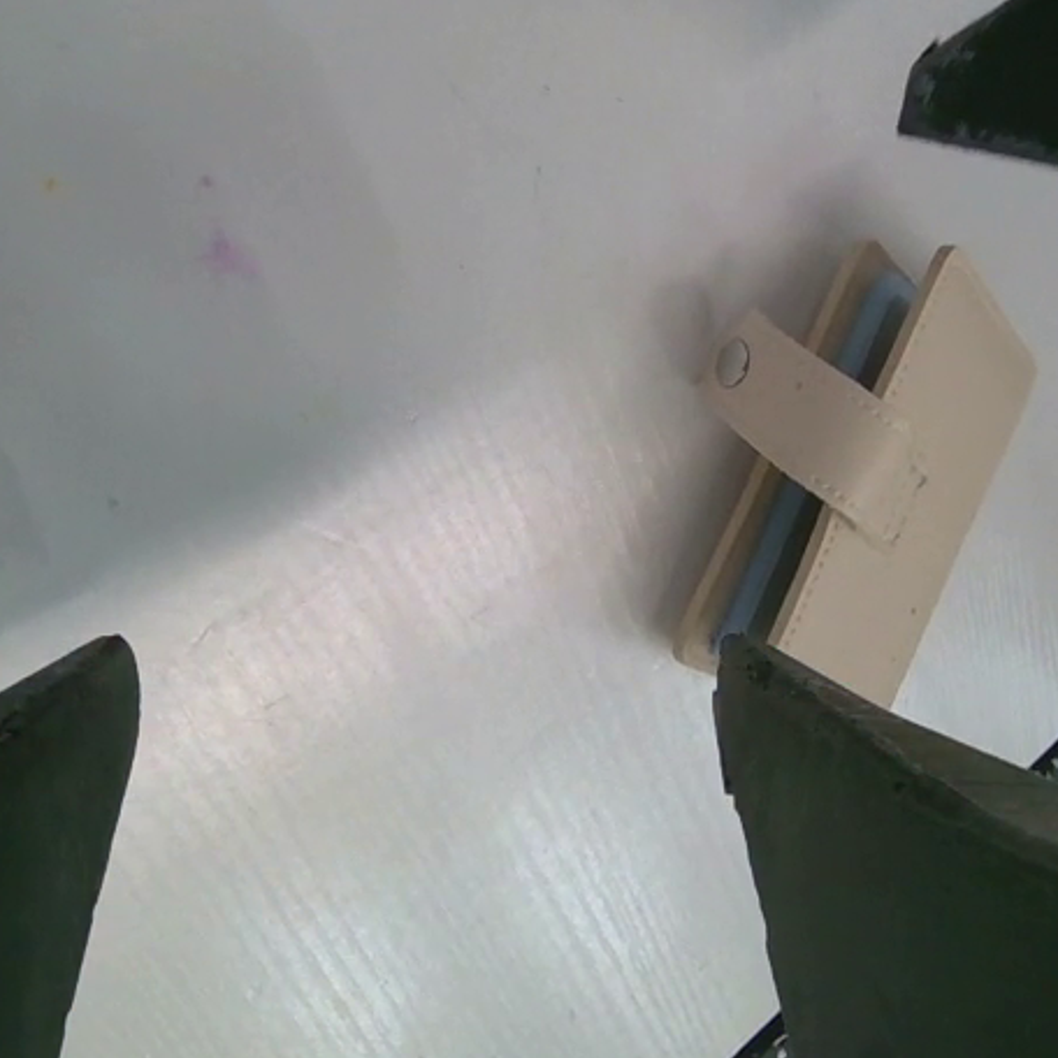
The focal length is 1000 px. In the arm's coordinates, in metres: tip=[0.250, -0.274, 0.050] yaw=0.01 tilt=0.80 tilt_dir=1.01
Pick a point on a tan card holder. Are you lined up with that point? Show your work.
Tan card holder: at (889, 451)
Spot straight below the gripper: (316, 588)
Error right in the picture ≈ 0.117 m
Error up in the picture ≈ 0.021 m
Picture right, in the arm's axes = (cos(yaw), sin(yaw)) = (cos(0.01), sin(0.01)) = (1.000, 0.010)
Picture up, in the arm's axes = (-sin(yaw), cos(yaw)) = (-0.010, 1.000)
Move = error right * picture right + error up * picture up = 0.117 * (1.000, 0.010) + 0.021 * (-0.010, 1.000) = (0.117, 0.022) m
New position = tip + move = (0.250, -0.274) + (0.117, 0.022) = (0.367, -0.252) m
Distance to move = sqrt(0.117^2 + 0.022^2) = 0.119 m
Lined up (within 0.02 m)? 0.119 >= 0.02, so no
